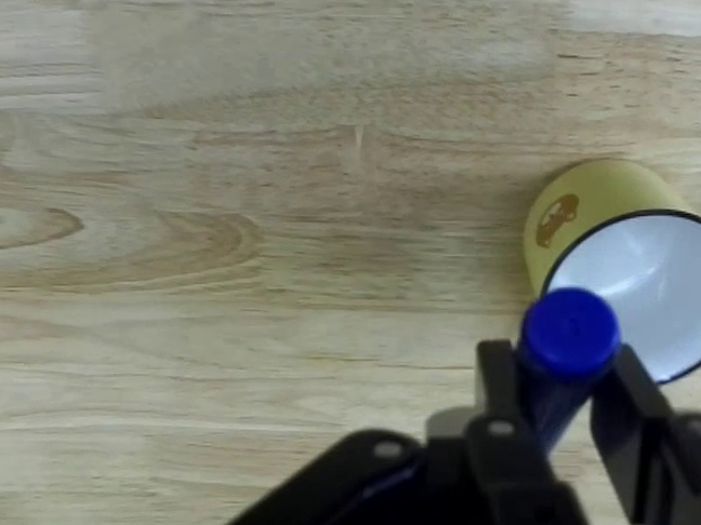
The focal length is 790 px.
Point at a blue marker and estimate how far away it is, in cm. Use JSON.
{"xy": [569, 332], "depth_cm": 14.9}
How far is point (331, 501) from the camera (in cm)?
10.7
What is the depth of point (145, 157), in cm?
41.0
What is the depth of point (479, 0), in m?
0.379
